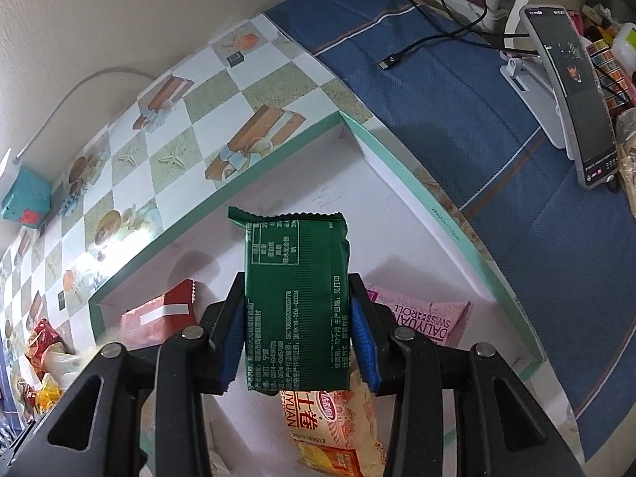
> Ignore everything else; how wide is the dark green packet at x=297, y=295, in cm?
3.8
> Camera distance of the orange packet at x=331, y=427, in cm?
10.5
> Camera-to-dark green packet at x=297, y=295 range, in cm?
9.7
